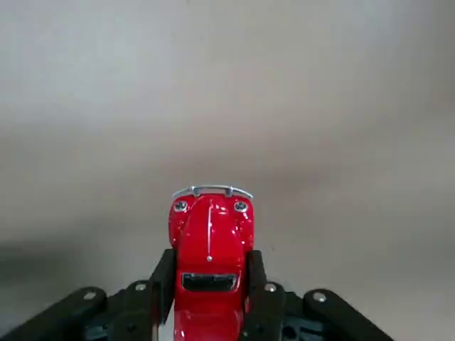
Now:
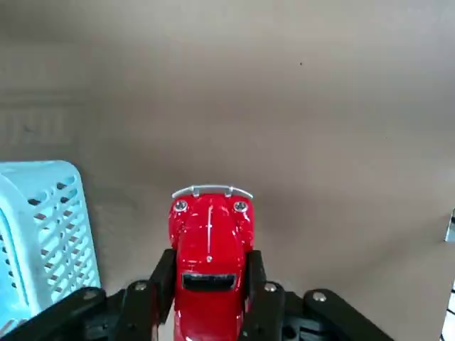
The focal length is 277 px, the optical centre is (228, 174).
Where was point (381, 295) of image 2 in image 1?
out of view
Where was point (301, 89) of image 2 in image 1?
[277, 268]
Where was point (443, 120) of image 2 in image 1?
[428, 263]
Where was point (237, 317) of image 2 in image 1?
moved
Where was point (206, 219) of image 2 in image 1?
moved
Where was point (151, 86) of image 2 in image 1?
hidden
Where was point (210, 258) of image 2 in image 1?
moved
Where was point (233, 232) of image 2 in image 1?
moved
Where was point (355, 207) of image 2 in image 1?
out of view
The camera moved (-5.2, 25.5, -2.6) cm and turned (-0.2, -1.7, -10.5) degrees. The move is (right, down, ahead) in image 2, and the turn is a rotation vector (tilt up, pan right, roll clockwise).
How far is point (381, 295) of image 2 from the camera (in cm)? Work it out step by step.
In image 1: out of view, so can't triangulate
Depth ≈ 47.9 cm
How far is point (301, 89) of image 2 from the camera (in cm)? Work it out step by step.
In image 1: (277, 268)
Lens distortion: small
Without the rotation = (277, 268) rotated by (0.2, 1.7, 10.5) degrees = (267, 276)
Disparity in y = 276 - 89 = 187 px
Pixels from centre = 276 - 174 = 102 px
Depth = (focal length · move down - pixels from centre · move ahead) / disparity = (277 · 25.5 - 102 · (-2.6)) / 187 = (7063.5 - (-265.2)) / 187 = 7328.7 / 187 = 39.2 cm
